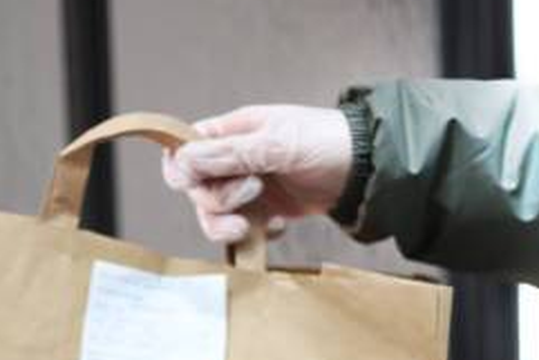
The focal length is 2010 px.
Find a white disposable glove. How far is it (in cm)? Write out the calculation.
Position in the image: (262, 166)
Endpoints: (173, 188), (350, 144)
Size in the image = sqrt((350 - 173)^2 + (188 - 144)^2) = 182 px
Physical size ≈ 10.1 cm
Depth = focal length * physical size / size in the image = 2010 * 10.1 / 182 = 111.5 cm
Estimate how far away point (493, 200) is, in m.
1.146
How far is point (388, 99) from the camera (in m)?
1.145
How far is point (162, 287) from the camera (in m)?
1.074
